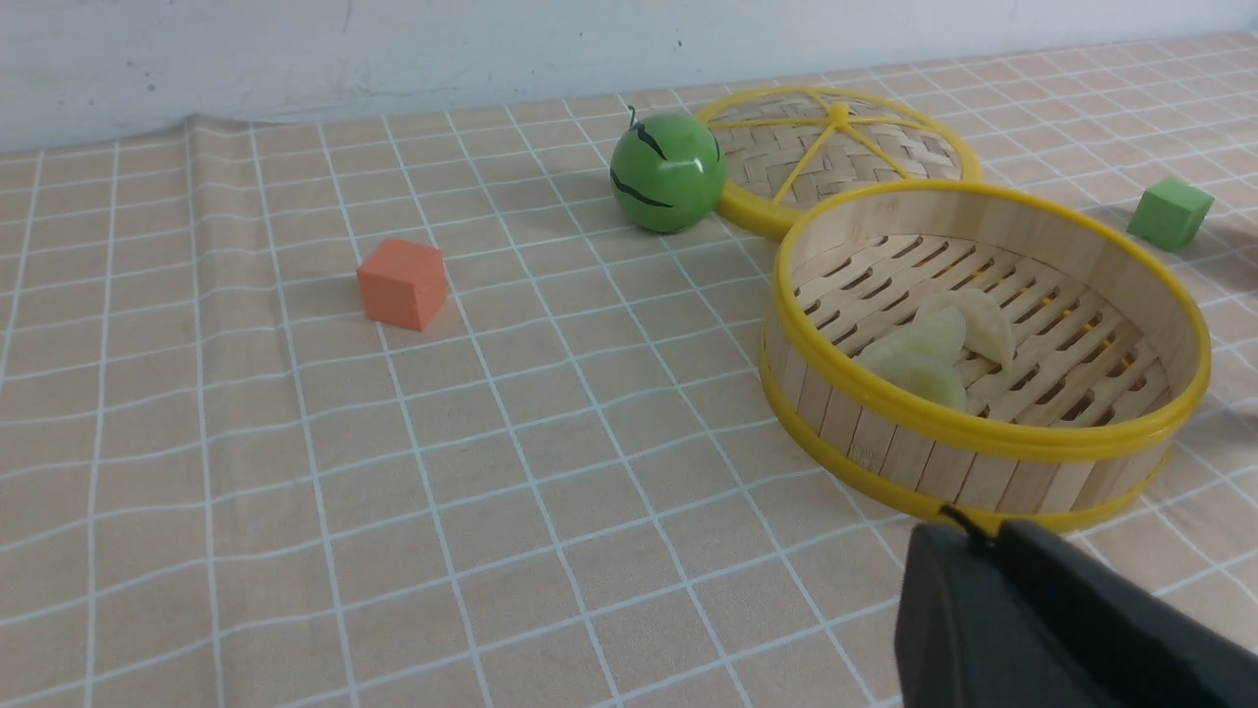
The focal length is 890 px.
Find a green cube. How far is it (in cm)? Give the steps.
Pixel: (1170, 213)
Opposite edges: (1140, 199), (1199, 229)
Span in the image = √((1199 − 1140)² + (229 − 199)²) = 66 px
True span ≈ 4.7 cm
Depth = focal length × true span ÷ span in the image = 890 × 4.7 ÷ 66 = 63.4 cm
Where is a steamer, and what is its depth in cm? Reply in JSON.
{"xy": [983, 434], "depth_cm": 38.6}
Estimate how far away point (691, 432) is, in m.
0.470
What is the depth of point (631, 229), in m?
0.611
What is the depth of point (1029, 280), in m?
0.529
